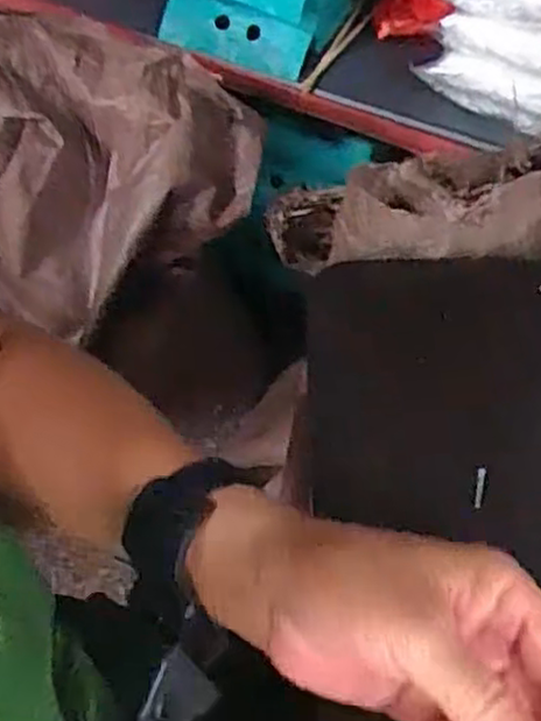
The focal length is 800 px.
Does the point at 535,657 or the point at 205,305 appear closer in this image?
the point at 535,657

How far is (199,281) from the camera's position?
3.398ft

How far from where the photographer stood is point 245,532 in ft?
0.97

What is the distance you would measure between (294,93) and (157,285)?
297mm

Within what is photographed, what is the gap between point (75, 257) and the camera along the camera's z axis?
97.1cm

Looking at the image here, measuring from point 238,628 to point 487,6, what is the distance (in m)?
0.78

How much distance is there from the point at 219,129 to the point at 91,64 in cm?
16.3

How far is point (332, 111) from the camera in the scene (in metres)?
1.01

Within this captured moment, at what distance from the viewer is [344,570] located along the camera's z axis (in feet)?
0.89

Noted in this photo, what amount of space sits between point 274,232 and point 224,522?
1.289 ft

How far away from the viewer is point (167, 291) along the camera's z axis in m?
1.04

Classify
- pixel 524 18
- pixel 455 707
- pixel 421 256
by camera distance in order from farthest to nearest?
pixel 524 18, pixel 421 256, pixel 455 707

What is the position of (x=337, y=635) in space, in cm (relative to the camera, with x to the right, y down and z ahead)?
(2.2, 9.1, 26.7)

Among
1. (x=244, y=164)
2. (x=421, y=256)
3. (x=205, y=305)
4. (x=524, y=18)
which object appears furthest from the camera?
(x=205, y=305)

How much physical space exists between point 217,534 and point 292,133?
879 millimetres

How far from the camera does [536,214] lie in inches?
20.84

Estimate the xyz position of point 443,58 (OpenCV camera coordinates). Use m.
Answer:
(0.195, -0.342, 0.908)

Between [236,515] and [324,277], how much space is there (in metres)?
0.70

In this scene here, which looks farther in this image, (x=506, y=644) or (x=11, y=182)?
(x=11, y=182)

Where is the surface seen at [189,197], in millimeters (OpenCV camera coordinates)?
(-94, -189, 916)

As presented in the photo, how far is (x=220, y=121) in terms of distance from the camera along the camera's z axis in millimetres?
920

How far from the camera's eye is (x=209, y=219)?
0.95 m
